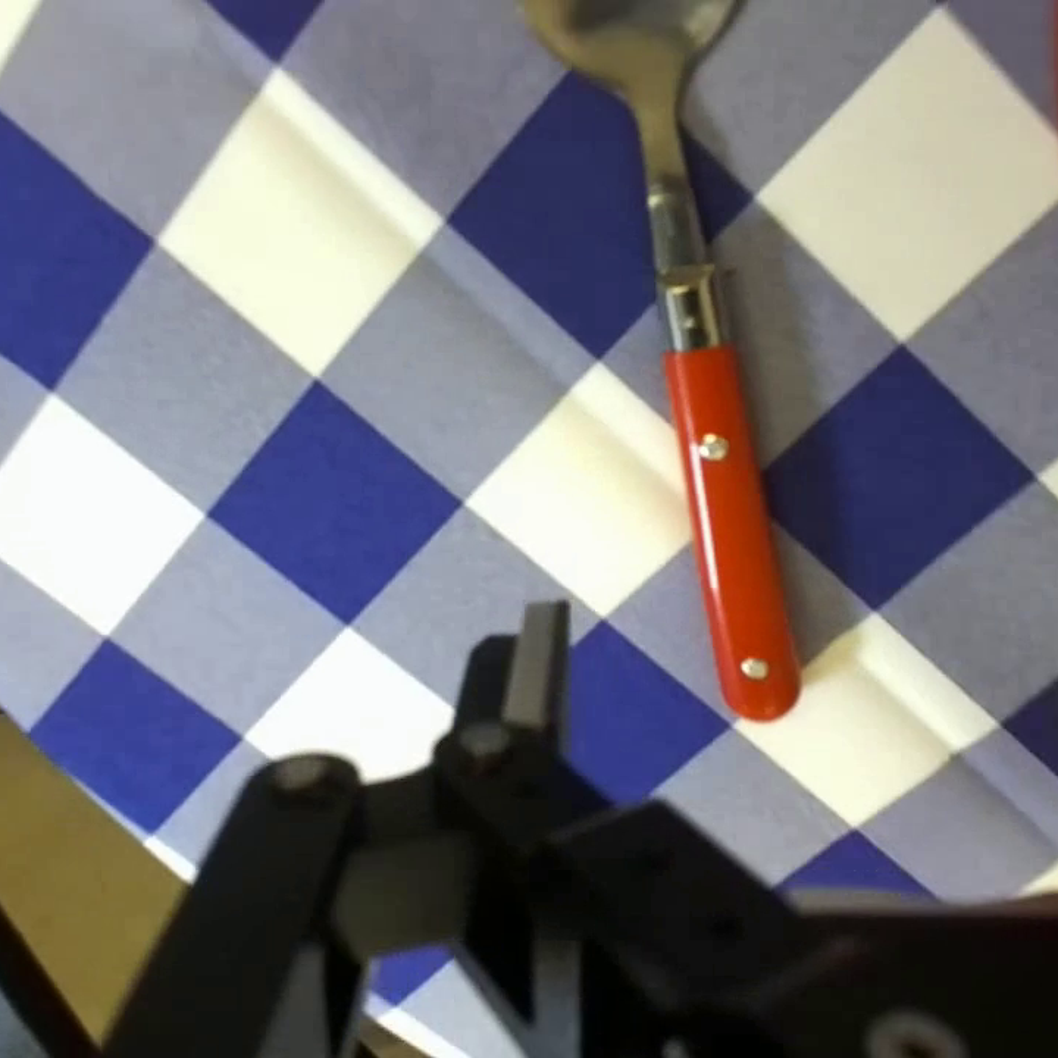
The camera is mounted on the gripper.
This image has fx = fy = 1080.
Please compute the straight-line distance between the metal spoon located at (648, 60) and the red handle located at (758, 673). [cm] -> I get 12.6 cm.
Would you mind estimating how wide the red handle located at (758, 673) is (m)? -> Around 0.016 m across.
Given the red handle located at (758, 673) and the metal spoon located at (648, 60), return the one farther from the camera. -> The red handle, I'd say.
